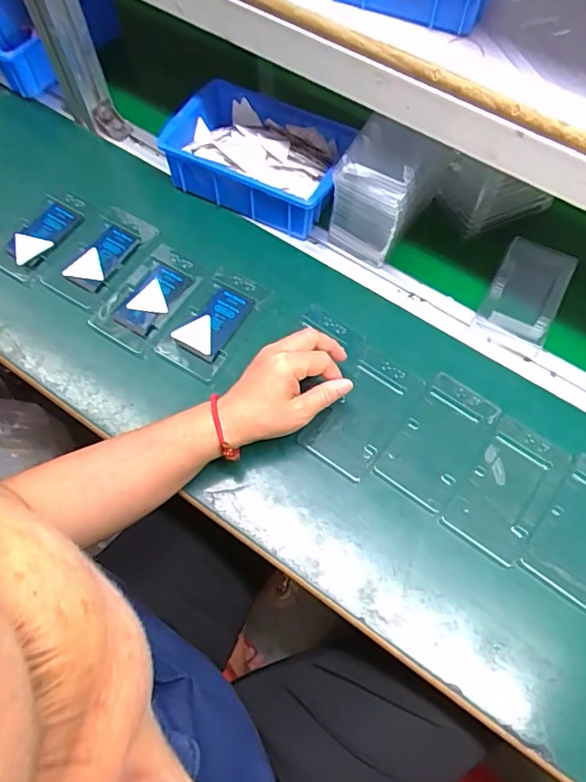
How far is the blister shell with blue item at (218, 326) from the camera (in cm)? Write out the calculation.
Opposite edges: (240, 277), (181, 369)
Actual size ≈ 11.7 cm
Apparent size = √((240 − 181)² + (369 − 277)²) = 109 px
Focal length ≈ 520 px
Distance from the camera = focal length × actual size / apparent size = 520 × 11.7 / 109 = 55.8 cm
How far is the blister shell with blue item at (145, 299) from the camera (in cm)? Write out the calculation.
Opposite edges: (180, 255), (113, 341)
Actual size ≈ 12.0 cm
Apparent size = √((180 − 113)² + (341 − 255)²) = 109 px
Distance from the camera = focal length × actual size / apparent size = 520 × 12.0 / 109 = 57.2 cm
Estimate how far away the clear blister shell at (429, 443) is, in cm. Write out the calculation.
Opposite edges: (472, 390), (404, 494)
Actual size ≈ 12.1 cm
Apparent size = √((472 − 404)² + (494 − 390)²) = 124 px
Distance from the camera = focal length × actual size / apparent size = 520 × 12.1 / 124 = 50.7 cm
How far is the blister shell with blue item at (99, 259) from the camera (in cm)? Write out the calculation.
Opposite edges: (135, 216), (61, 295)
Actual size ≈ 12.4 cm
Apparent size = √((135 − 61)² + (295 − 216)²) = 108 px
Distance from the camera = focal length × actual size / apparent size = 520 × 12.4 / 108 = 59.7 cm
